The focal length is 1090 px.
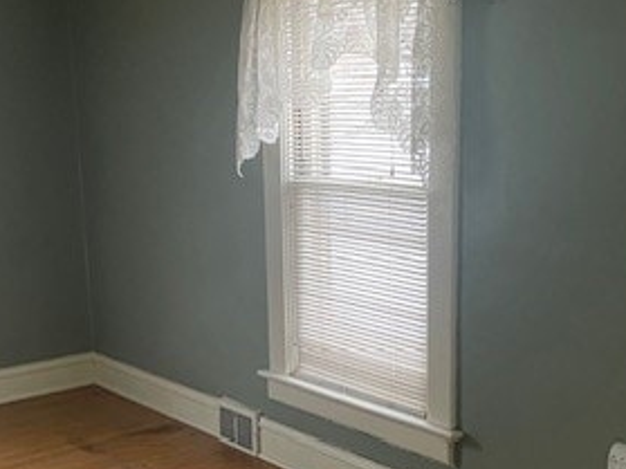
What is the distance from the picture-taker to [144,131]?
4.67m

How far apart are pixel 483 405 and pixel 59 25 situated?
281cm

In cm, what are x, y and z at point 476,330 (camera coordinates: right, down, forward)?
(48, 29, 329)

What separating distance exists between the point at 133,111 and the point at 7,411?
149 centimetres

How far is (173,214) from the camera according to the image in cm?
457

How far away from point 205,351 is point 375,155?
1.36 meters

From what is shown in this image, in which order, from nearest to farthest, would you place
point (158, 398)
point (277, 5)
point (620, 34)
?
point (620, 34) → point (277, 5) → point (158, 398)

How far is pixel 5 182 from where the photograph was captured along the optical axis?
4913 millimetres

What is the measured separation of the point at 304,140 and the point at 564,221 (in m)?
1.12

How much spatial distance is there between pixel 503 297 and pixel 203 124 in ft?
5.28

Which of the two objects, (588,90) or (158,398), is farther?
(158,398)

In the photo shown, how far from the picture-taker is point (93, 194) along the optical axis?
5.09 m

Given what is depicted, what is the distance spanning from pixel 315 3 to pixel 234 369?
4.97 ft

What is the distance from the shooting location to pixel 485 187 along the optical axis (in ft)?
10.5

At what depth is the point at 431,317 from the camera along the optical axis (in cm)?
340

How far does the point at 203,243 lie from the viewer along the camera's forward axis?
4.43m

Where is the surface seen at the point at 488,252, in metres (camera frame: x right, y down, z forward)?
(0.50, 0.06, 3.23)

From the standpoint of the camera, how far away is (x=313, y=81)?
3.66 metres

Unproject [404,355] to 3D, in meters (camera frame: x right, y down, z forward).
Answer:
(0.30, 0.39, 3.56)

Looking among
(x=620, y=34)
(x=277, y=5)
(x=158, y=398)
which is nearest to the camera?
(x=620, y=34)

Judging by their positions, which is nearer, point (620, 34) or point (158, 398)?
point (620, 34)

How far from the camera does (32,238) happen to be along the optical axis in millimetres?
5023
